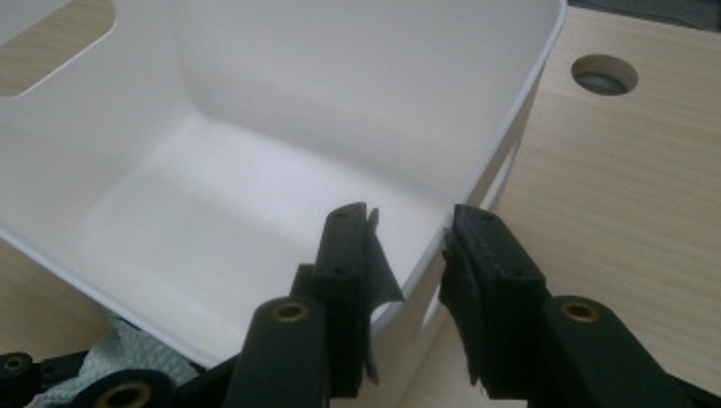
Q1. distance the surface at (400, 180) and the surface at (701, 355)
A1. ~18.9 cm

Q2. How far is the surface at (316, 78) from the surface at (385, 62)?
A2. ~5.2 cm

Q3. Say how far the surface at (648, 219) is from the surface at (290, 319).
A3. ~27.6 cm

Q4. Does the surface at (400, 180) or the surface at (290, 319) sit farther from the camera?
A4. the surface at (400, 180)

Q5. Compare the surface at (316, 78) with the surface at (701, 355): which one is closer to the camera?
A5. the surface at (701, 355)

